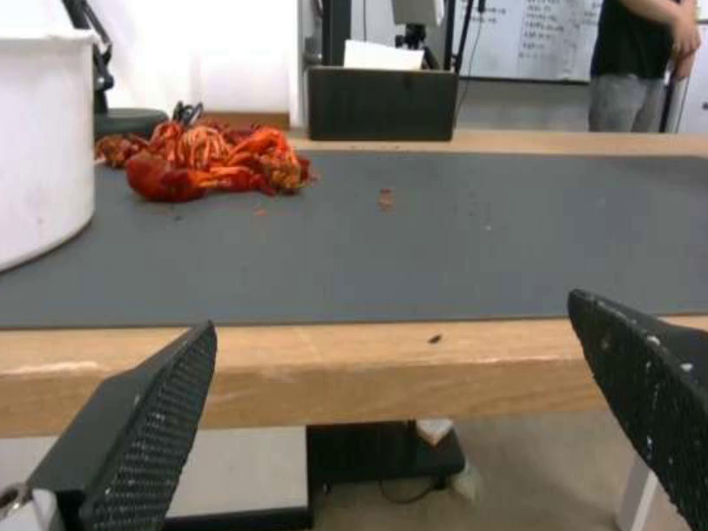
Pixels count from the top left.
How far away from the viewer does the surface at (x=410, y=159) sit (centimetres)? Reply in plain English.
From the viewpoint of this photo, the surface at (x=410, y=159) is 51.1cm away.

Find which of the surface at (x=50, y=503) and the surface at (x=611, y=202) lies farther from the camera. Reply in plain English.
Of the surface at (x=50, y=503) and the surface at (x=611, y=202), the more distant from the viewpoint is the surface at (x=611, y=202).

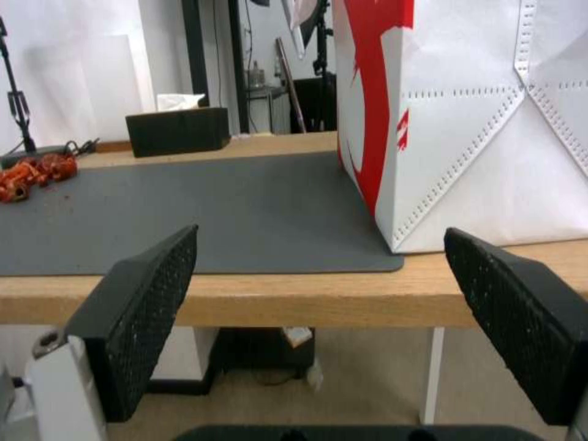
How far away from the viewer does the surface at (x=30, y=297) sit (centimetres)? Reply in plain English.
From the viewpoint of this photo, the surface at (x=30, y=297) is 24.5cm away.

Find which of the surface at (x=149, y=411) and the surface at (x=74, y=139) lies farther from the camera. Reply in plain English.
Of the surface at (x=149, y=411) and the surface at (x=74, y=139), the more distant from the viewpoint is the surface at (x=149, y=411).

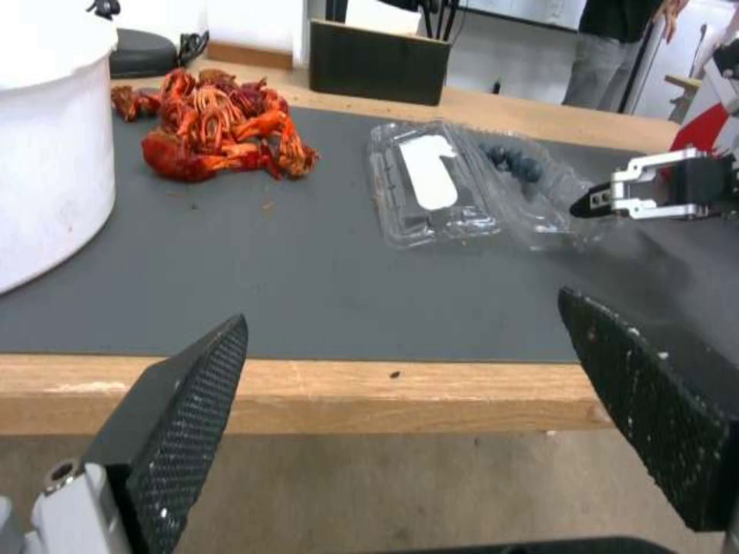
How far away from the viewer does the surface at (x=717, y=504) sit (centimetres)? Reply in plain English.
From the viewpoint of this photo, the surface at (x=717, y=504) is 6.8cm away.

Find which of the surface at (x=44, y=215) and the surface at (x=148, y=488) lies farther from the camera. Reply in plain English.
Of the surface at (x=44, y=215) and the surface at (x=148, y=488), the more distant from the viewpoint is the surface at (x=44, y=215).

